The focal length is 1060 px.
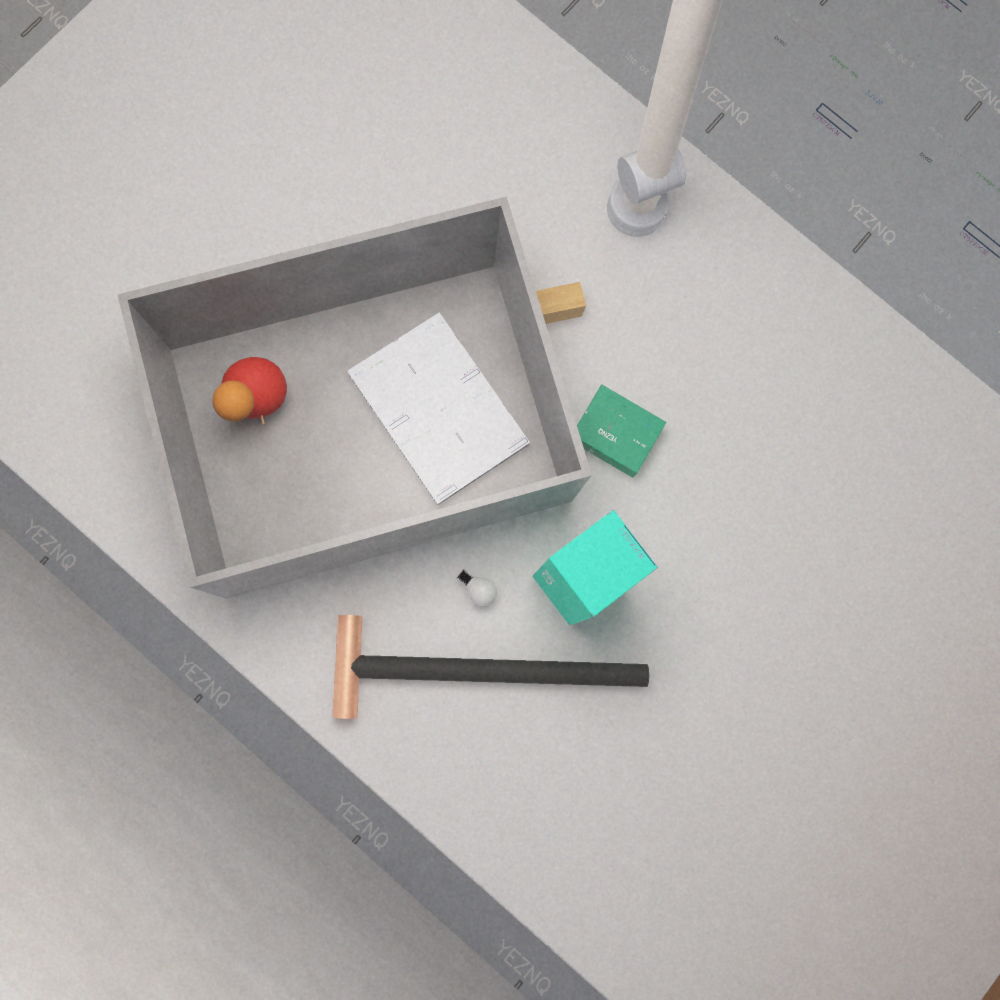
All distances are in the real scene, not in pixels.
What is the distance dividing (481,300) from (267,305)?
246 mm

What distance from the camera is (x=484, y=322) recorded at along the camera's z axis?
123.3cm

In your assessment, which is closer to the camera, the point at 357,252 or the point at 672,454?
the point at 357,252

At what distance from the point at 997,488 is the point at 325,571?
2.564 feet

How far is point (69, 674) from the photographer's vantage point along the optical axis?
1.493 meters

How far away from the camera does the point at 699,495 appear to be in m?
1.217

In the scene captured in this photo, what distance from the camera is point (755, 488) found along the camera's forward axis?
1.221 metres

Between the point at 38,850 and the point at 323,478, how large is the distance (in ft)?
1.547

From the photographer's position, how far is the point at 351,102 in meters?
1.271

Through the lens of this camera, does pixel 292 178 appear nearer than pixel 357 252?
No

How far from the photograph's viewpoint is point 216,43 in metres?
1.274

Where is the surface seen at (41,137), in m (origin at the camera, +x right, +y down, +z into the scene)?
(-0.538, -0.425, 1.244)

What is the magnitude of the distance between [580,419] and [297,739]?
1063 millimetres

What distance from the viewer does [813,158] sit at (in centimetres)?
221.8

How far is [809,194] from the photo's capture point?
7.235 feet

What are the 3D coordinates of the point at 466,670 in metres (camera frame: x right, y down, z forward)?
(-0.036, 0.184, 1.147)

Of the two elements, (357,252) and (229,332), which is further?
(229,332)
